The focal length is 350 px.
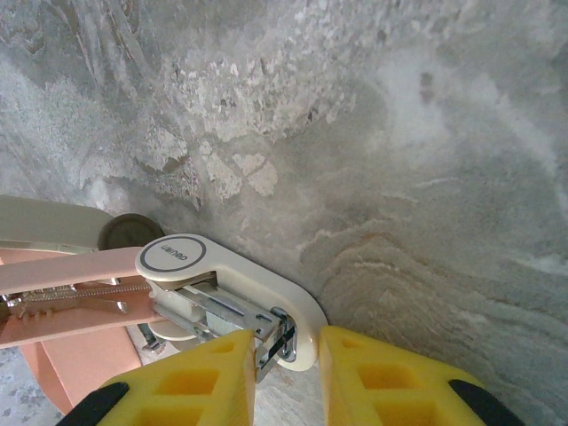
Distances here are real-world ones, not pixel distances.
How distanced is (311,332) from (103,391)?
0.172ft

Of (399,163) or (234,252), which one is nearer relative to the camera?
(399,163)

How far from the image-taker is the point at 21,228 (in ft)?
0.39

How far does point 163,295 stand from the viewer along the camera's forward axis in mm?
116

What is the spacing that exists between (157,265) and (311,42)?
0.249 ft

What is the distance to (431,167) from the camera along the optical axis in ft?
0.21

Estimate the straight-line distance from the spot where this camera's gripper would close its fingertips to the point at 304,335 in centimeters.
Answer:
0.6

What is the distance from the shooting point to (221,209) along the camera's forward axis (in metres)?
0.12

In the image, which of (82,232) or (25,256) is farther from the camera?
(25,256)

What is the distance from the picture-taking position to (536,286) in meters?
0.06

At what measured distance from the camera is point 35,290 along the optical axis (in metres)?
0.11

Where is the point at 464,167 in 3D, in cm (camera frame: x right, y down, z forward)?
(3.2, -0.8, 6.2)

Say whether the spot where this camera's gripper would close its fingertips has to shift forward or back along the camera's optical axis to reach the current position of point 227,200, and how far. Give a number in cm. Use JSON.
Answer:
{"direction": "forward", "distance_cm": 1.8}

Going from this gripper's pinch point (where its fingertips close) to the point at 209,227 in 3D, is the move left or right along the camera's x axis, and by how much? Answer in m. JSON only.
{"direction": "left", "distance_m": 0.028}

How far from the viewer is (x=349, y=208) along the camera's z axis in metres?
0.08

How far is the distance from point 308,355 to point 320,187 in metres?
0.05

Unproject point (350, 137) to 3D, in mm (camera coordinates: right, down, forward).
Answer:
(14, -17, 75)

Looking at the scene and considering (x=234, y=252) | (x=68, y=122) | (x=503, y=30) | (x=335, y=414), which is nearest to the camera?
(x=503, y=30)

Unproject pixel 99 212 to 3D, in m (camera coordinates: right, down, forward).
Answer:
(-0.073, 0.000, 0.135)

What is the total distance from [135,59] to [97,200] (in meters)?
0.10

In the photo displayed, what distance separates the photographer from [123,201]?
16.5 centimetres

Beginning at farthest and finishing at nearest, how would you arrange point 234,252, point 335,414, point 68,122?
point 68,122 > point 234,252 > point 335,414

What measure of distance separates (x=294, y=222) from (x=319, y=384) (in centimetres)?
5.6

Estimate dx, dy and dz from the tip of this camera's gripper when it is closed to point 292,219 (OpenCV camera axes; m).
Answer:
(0.001, -0.034, 0.002)

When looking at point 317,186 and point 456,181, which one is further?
point 317,186

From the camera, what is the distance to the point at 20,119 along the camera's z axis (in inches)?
9.25

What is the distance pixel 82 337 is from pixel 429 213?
220 millimetres
